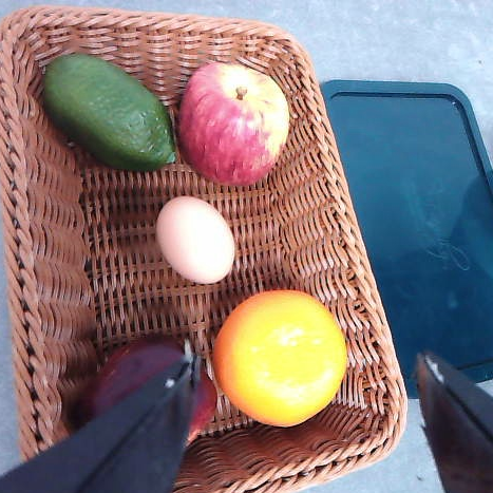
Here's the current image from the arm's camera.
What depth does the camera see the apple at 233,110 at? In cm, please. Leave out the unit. 28.7
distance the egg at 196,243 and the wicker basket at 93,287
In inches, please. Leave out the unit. 2.9
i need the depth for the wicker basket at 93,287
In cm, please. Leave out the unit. 29.8
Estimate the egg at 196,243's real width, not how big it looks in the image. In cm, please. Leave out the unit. 5.7
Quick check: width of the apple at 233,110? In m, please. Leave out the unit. 0.067
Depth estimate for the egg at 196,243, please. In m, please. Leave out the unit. 0.285
